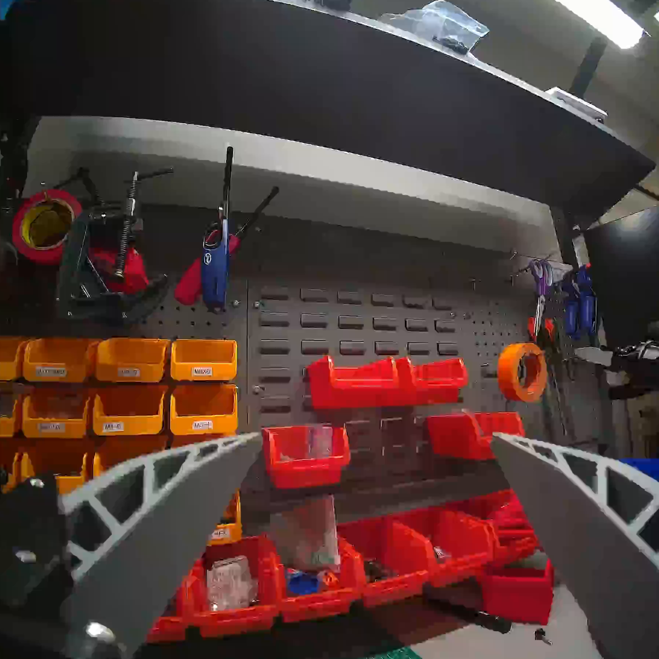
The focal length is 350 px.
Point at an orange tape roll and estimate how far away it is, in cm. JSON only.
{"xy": [526, 390], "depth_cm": 68.1}
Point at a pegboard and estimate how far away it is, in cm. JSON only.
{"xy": [351, 294], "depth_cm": 70.8}
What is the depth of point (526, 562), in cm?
65.1
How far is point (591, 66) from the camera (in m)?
0.90
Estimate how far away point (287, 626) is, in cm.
51.0
